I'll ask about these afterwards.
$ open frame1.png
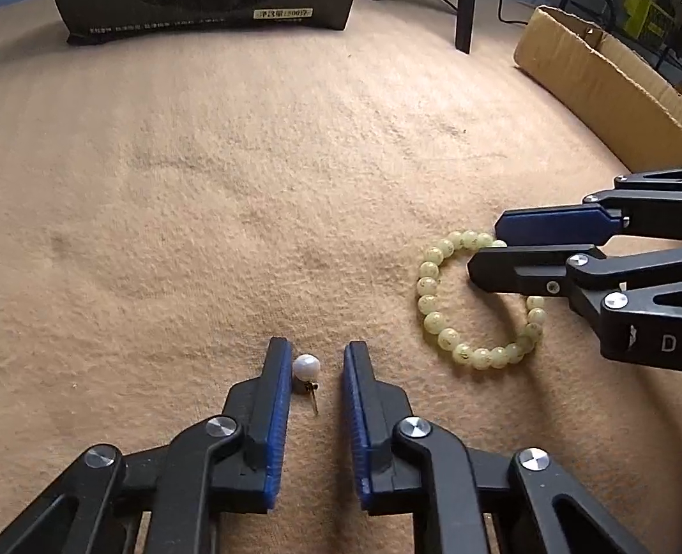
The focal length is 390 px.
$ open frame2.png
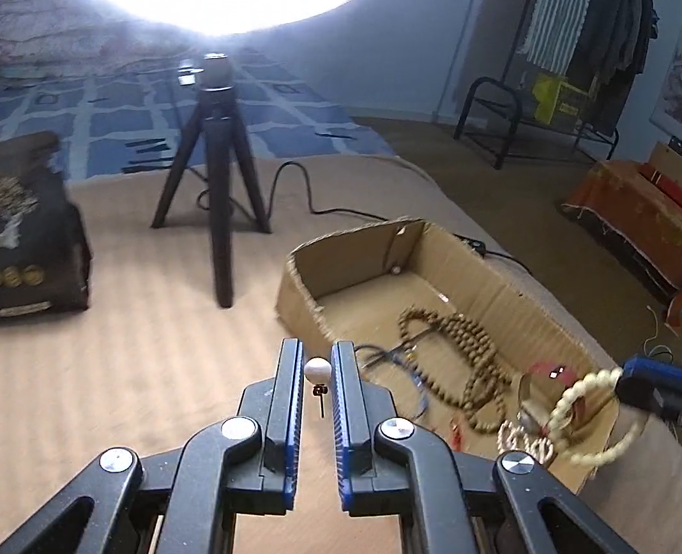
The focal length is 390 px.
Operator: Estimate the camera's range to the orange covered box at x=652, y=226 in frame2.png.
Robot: 117.5cm
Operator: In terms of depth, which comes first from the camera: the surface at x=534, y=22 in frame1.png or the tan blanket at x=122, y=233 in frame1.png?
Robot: The tan blanket at x=122, y=233 in frame1.png
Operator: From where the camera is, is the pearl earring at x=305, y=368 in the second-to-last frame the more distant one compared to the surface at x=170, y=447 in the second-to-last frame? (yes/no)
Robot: Yes
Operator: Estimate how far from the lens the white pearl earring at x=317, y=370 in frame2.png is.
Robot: 14.2cm
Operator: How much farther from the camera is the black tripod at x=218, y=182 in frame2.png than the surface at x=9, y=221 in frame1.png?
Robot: 16.6cm
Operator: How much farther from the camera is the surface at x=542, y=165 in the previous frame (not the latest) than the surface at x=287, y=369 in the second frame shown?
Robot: 11.0cm
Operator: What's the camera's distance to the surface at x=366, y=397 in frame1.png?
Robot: 9.3cm
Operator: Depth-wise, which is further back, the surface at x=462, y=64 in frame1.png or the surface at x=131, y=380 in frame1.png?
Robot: The surface at x=462, y=64 in frame1.png
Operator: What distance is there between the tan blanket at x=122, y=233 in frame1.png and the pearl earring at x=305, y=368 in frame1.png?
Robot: 8.7cm
